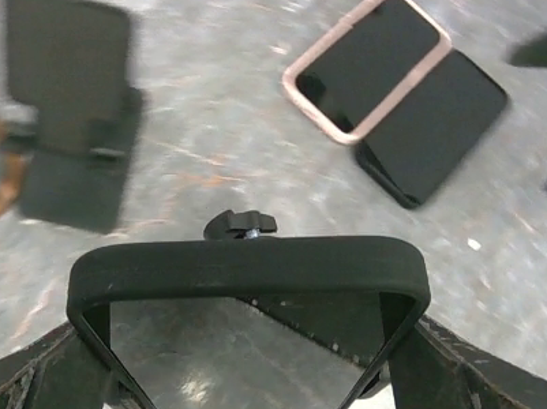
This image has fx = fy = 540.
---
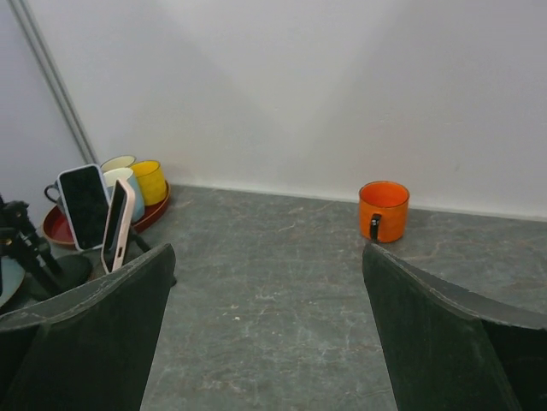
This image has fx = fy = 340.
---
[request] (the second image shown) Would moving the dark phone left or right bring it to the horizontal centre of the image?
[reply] Right.
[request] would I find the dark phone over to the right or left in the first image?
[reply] Right.
